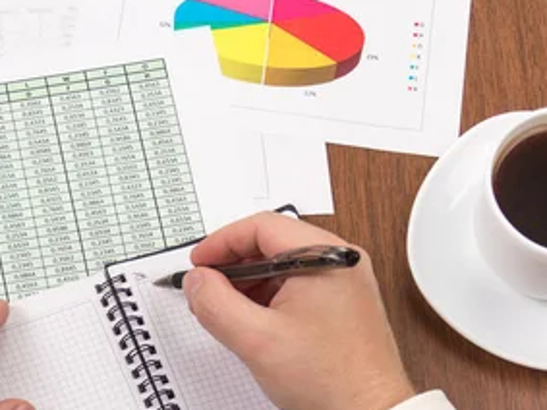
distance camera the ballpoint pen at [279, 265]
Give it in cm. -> 87.2 centimetres
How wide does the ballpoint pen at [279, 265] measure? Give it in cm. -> 1.2 centimetres
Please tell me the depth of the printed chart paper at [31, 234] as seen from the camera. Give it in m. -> 0.947 metres
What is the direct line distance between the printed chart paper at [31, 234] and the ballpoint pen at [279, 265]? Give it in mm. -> 150 millimetres
